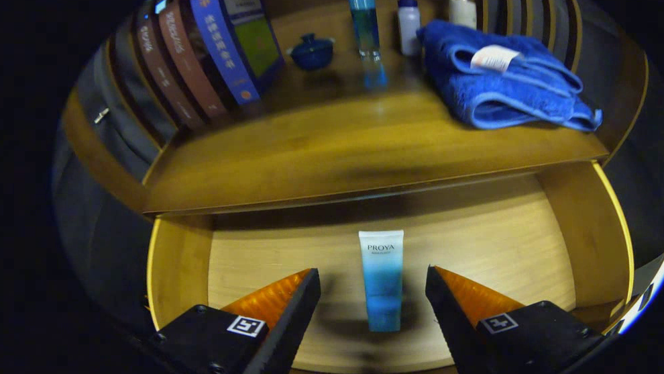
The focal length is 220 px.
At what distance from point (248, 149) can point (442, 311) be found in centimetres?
21.9

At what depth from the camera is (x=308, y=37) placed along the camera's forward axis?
252 mm

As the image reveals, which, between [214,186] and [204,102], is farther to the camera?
[204,102]

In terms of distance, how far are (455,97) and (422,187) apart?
0.306 feet

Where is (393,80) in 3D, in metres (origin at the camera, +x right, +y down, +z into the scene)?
(0.068, -0.146, 0.227)

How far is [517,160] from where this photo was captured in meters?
0.121

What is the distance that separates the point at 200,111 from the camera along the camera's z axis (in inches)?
10.70

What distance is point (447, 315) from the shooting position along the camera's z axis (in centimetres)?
8.5

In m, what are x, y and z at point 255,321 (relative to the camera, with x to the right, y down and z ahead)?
(-0.036, 0.063, 0.072)

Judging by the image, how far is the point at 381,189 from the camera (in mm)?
142

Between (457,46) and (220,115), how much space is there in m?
0.312

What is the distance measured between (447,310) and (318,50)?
0.350m

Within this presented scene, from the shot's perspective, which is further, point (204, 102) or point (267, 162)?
point (204, 102)

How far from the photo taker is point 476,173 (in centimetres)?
12.7

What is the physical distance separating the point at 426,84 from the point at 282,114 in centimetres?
16.7

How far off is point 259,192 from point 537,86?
258 millimetres

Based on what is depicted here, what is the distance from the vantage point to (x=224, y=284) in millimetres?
236

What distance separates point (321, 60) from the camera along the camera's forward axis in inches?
10.86

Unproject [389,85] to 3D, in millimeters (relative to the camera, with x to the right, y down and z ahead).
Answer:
(61, -134, 221)

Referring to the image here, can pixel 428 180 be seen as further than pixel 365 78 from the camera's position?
No

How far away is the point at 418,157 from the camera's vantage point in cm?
14.7
